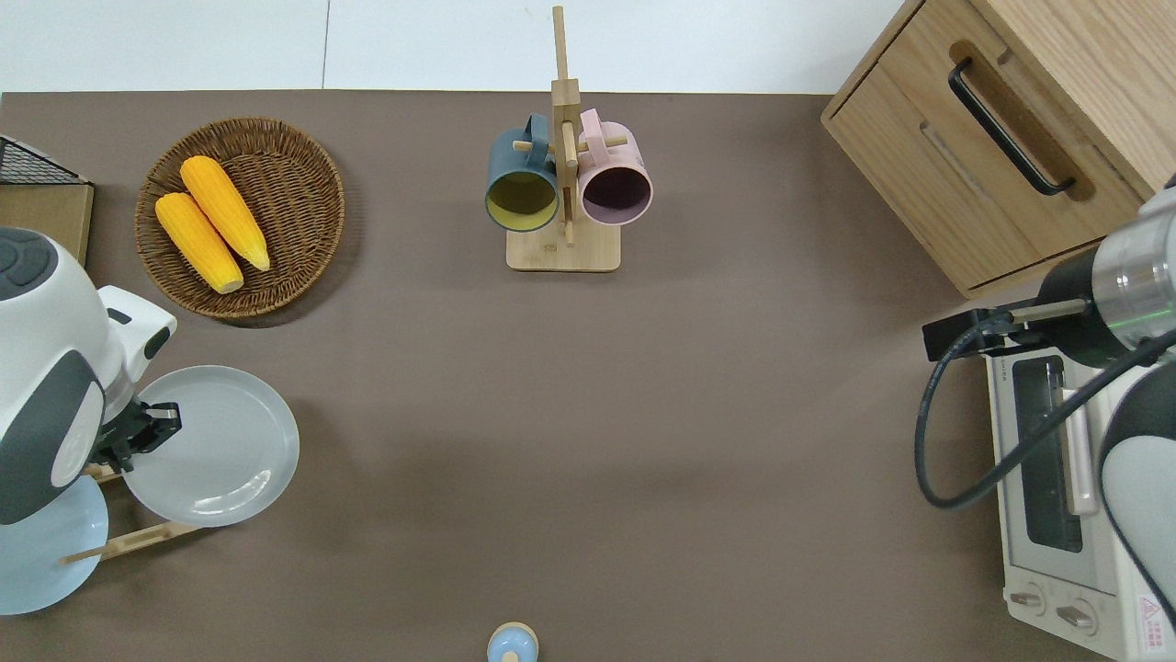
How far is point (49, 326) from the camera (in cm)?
39.2
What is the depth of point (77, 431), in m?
0.41
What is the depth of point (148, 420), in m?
0.59
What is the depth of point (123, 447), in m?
0.60
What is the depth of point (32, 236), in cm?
39.7
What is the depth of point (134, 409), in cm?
55.6
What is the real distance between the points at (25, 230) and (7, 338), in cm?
7.5
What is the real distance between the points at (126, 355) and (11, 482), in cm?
15.8
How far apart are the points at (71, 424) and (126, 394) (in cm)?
13.5
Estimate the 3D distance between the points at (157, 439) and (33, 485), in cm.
26.0
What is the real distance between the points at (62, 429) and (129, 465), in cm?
30.6
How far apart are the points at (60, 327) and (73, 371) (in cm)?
2.9
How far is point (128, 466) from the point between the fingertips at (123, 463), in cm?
2.0
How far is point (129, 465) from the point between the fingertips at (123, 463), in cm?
2.2
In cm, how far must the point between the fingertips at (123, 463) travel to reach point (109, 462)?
4.5
